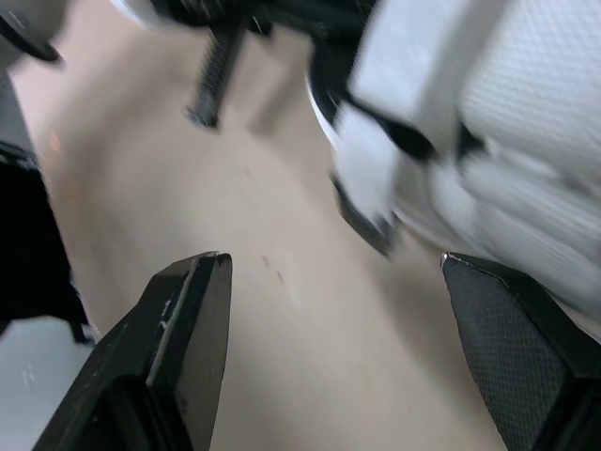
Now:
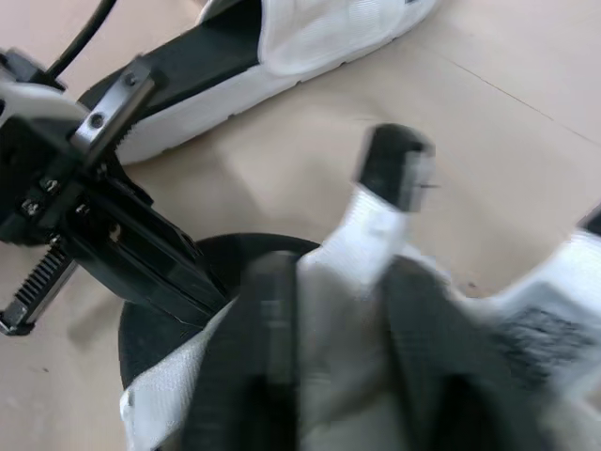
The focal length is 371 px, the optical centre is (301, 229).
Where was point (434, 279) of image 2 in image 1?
on the gripper
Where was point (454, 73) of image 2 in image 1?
out of view
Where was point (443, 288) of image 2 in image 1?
on the gripper
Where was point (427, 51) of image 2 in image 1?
out of view
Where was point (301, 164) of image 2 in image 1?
out of view
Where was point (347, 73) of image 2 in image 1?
out of view
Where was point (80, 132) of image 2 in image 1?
out of view
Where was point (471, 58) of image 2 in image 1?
out of view
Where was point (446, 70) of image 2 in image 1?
out of view
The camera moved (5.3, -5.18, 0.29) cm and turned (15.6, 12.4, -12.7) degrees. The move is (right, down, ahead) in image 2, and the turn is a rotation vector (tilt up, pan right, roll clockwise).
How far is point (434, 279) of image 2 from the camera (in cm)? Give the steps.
Match in image 1: it moves with the camera, so can't triangulate
Estimated depth ≈ 8.2 cm
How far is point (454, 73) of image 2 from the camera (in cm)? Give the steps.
Match in image 1: out of view, so can't triangulate
Estimated depth ≈ 21.8 cm
